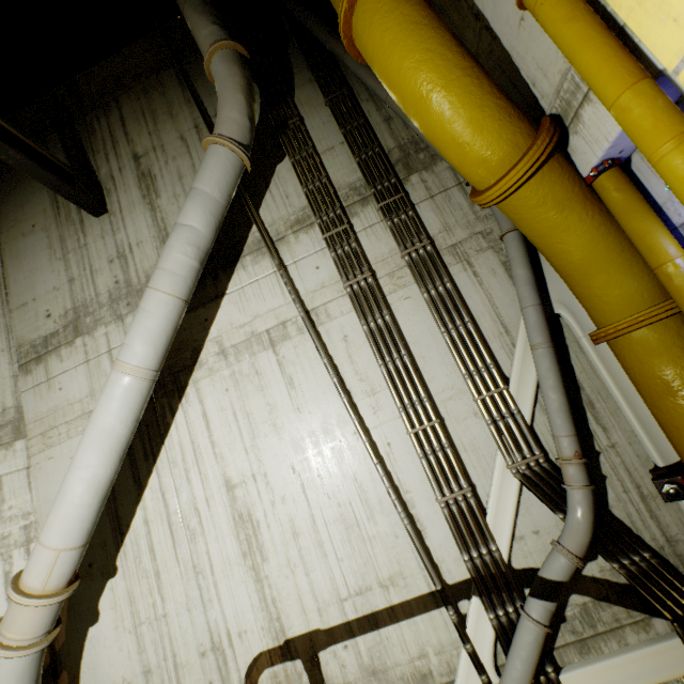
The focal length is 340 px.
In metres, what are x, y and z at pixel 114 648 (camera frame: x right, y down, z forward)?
(-3.04, 4.10, 4.58)

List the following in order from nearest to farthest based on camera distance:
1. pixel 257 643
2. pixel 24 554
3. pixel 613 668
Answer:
pixel 613 668 → pixel 257 643 → pixel 24 554

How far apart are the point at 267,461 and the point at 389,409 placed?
5.93ft

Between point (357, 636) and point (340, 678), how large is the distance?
491 mm

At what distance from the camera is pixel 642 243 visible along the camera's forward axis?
3.15 metres

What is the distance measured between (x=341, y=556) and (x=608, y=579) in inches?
116

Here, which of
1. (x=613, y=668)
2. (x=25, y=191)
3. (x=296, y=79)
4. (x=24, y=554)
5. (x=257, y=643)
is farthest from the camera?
(x=25, y=191)

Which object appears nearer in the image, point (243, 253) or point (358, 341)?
point (358, 341)

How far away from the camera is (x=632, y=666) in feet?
11.3

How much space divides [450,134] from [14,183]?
8.36 meters

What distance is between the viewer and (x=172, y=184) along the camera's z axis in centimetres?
598

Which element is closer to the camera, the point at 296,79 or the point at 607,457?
the point at 607,457

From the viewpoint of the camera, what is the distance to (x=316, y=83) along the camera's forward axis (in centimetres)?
565

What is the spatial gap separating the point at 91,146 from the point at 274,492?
7.22 metres

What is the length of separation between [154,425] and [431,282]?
14.9 feet

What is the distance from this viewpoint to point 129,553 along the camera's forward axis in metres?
4.80

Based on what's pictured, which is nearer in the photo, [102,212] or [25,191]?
[102,212]

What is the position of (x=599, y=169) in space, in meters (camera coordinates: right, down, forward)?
(2.44, -1.64, 3.24)

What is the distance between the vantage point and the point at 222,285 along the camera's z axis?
5.38 meters

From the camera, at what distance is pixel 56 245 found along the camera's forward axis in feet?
20.4

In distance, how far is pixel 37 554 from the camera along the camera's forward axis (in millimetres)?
3682

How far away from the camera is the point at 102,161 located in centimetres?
642

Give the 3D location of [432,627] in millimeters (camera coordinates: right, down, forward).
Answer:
(1037, 3283, 3928)
